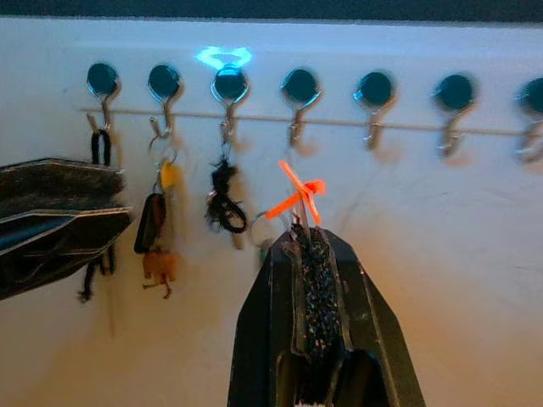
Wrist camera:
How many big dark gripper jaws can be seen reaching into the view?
Two jaws
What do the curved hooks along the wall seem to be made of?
Shiny metal
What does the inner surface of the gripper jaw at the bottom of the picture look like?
It is dark and rough-looking, with a speckled, glittery texture.
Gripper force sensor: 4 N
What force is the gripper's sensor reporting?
4 N
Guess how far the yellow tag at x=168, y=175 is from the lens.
18.8 cm
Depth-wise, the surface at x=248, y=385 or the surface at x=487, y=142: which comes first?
The surface at x=248, y=385
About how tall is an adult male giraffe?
An adult male giraffe is usually about 5 to 5.5 metres tall.
